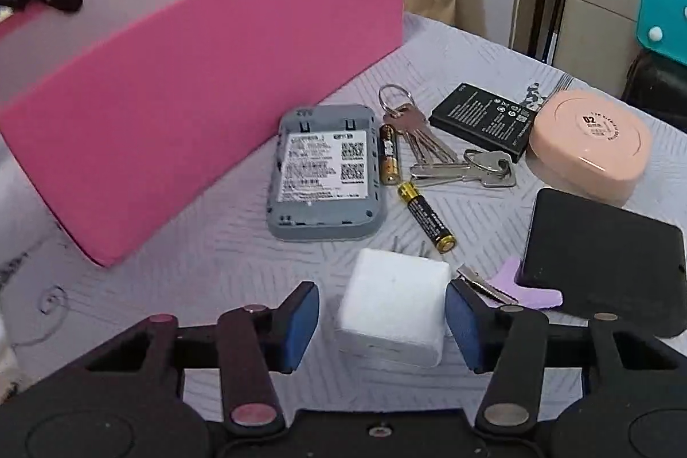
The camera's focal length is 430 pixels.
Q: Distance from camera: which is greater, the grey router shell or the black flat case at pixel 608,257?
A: grey router shell
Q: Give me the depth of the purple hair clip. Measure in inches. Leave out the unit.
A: 6.7
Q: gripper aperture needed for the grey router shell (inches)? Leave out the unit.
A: 2.4
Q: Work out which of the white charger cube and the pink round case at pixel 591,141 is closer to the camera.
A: white charger cube
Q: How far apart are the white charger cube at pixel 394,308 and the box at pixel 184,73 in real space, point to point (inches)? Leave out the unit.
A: 5.8
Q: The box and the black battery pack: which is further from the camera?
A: black battery pack
